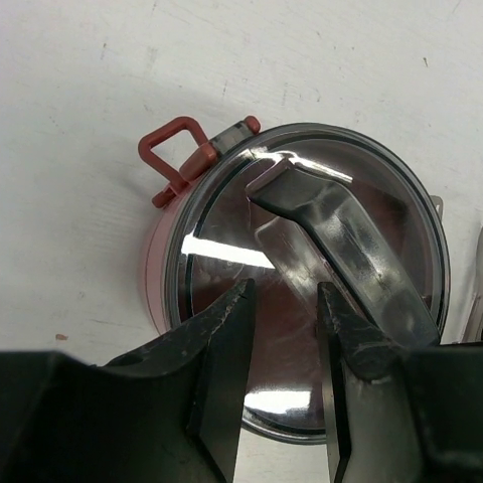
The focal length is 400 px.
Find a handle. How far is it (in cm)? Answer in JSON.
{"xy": [301, 196], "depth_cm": 16.6}
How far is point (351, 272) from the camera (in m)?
0.166
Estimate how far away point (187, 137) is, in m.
0.299
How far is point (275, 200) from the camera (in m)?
0.166
